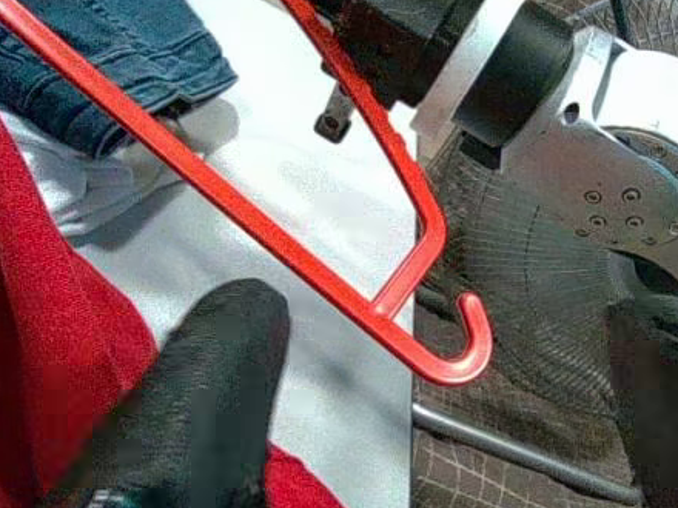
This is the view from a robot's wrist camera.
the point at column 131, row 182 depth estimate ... 29.4 centimetres.
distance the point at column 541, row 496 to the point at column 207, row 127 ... 64.5 centimetres.
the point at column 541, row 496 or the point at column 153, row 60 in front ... The point at column 153, row 60.
